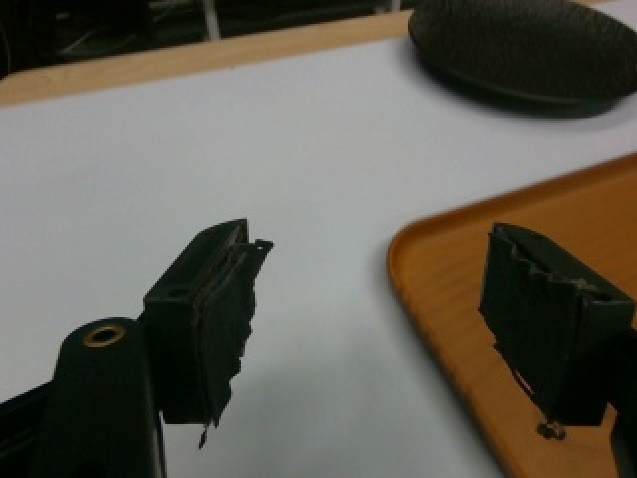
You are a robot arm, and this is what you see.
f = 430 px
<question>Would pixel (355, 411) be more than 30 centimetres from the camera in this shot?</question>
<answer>No.</answer>
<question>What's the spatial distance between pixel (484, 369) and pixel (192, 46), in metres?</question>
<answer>Approximately 0.407 metres.</answer>
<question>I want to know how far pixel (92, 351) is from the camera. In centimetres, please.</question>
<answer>Approximately 6.5 centimetres.</answer>
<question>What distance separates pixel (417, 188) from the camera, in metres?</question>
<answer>Approximately 0.276 metres.</answer>
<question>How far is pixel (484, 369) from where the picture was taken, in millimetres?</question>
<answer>Approximately 193 millimetres.</answer>
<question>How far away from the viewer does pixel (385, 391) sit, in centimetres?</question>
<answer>Approximately 19.1 centimetres.</answer>
